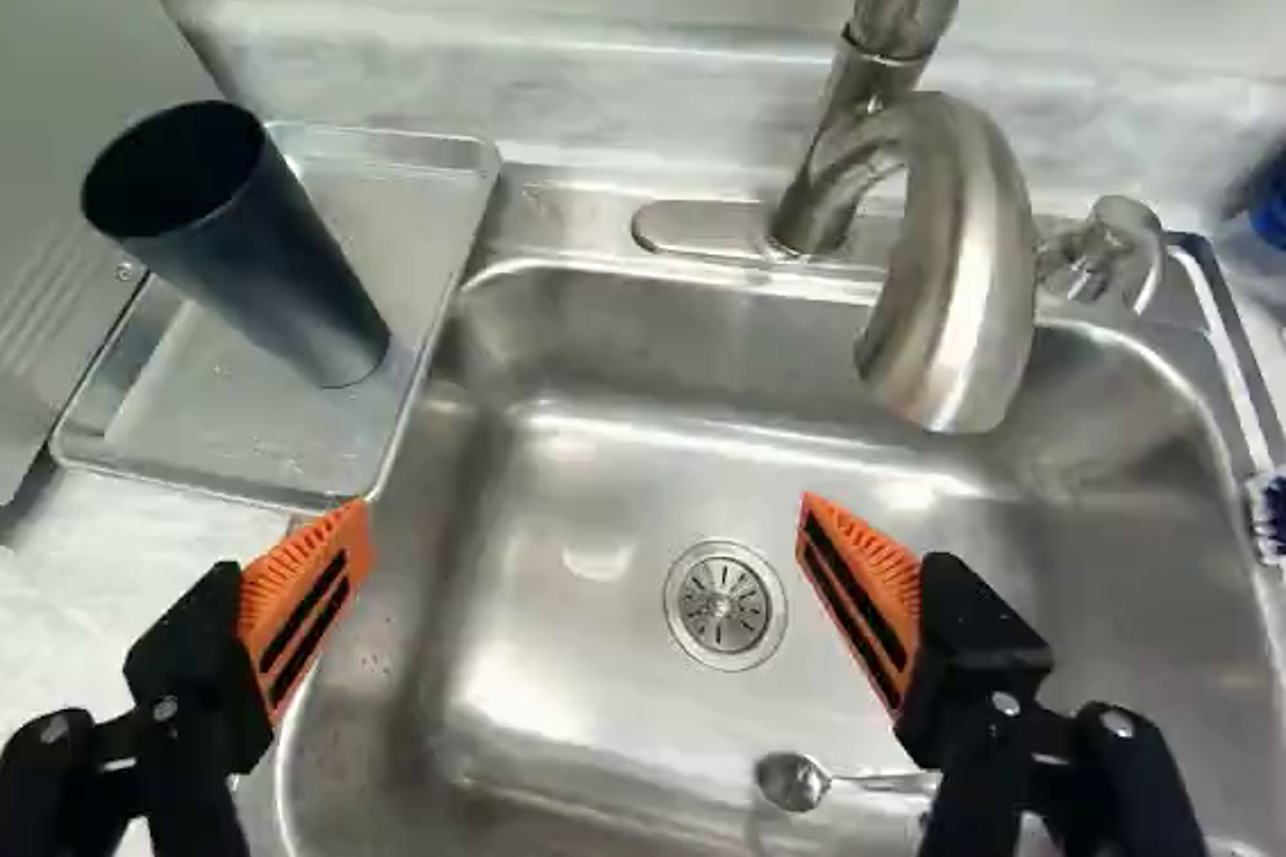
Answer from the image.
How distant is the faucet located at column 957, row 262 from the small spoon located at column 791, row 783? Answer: 463 millimeters.
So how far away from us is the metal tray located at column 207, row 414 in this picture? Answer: 379 millimeters.
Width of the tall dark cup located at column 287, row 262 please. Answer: 79 millimeters.
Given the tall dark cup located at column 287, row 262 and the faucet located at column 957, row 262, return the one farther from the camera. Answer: The tall dark cup.
